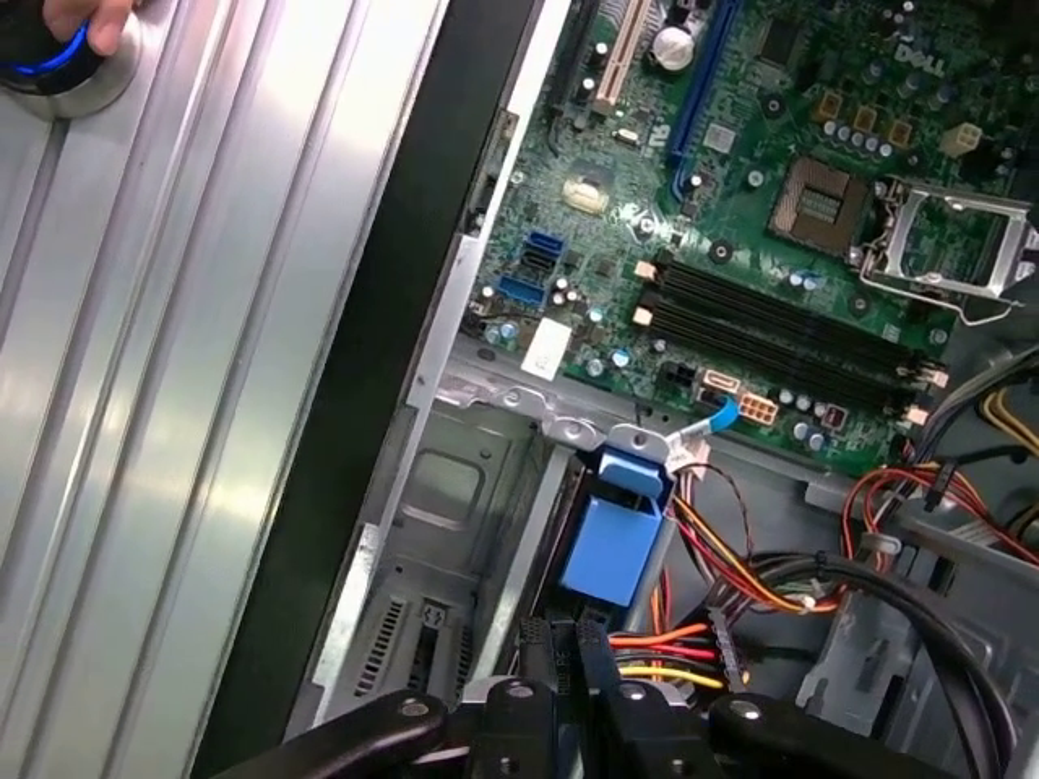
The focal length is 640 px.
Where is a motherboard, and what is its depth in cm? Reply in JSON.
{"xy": [705, 244], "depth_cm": 32.0}
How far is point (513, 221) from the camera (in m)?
0.314
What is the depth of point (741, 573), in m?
0.273
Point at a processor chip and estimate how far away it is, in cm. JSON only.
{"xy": [823, 198], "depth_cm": 32.0}
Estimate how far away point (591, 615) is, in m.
0.184
